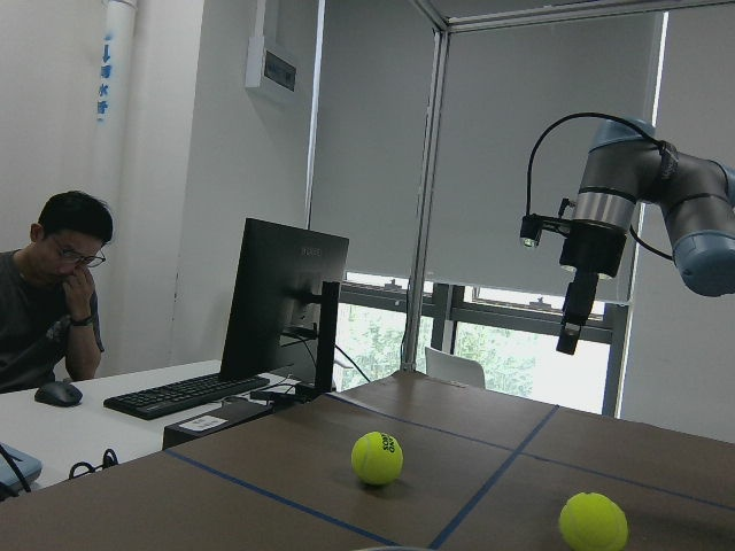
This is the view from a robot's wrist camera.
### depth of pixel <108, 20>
235.1cm, roughly.

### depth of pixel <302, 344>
127.6cm, roughly.

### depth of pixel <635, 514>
70.3cm, roughly.

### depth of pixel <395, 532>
59.4cm, roughly.

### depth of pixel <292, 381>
156.9cm, roughly.

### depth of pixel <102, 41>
239.5cm, roughly.

